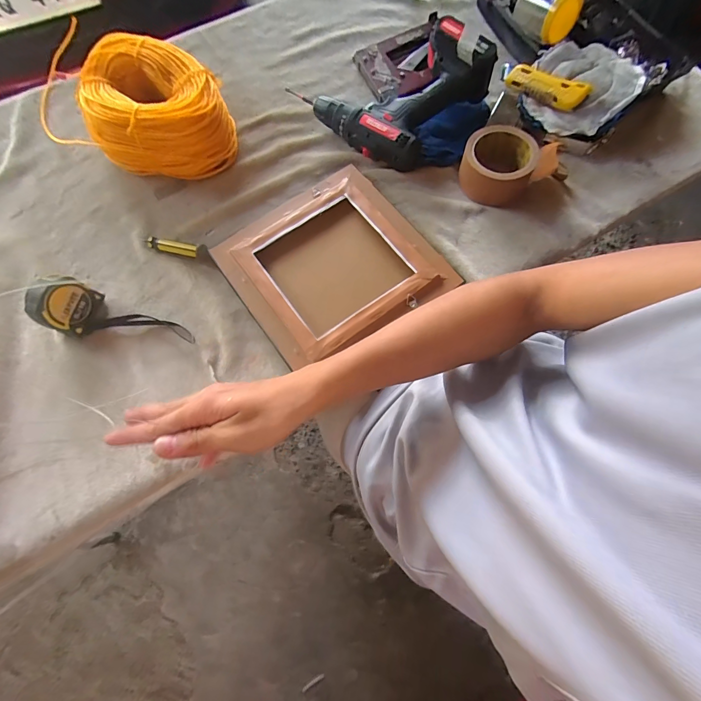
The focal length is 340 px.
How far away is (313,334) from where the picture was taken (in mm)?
431

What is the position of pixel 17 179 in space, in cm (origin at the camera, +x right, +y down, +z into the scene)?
(-51.3, -26.4, 53.1)

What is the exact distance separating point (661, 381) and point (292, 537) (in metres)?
1.096

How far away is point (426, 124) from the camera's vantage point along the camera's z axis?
21.19 inches

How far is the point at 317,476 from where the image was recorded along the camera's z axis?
1099 millimetres

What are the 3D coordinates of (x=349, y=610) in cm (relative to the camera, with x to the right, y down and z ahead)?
(-0.4, 73.9, 97.7)

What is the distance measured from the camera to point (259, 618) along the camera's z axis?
3.251ft

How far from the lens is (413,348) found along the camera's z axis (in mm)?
300

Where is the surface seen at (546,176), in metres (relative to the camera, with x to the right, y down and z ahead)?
(0.290, -0.258, 0.510)

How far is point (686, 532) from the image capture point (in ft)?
0.453

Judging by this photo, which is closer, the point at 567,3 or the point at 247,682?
the point at 567,3

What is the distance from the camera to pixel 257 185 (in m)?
0.533

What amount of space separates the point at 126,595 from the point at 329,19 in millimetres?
1517

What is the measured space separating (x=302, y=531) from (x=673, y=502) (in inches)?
42.40

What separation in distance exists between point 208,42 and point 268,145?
0.903ft

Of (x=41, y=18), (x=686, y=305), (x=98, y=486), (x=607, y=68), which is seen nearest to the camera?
(x=686, y=305)

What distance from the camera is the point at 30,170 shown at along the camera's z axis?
53.9cm

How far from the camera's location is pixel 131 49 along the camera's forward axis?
501mm

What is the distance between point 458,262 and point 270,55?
527 millimetres

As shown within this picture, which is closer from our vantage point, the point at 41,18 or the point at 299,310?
the point at 299,310

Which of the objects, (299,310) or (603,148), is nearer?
(299,310)

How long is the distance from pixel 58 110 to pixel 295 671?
137.0cm

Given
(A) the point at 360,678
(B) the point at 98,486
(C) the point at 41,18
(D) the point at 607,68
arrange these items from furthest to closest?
(C) the point at 41,18 > (A) the point at 360,678 > (D) the point at 607,68 > (B) the point at 98,486
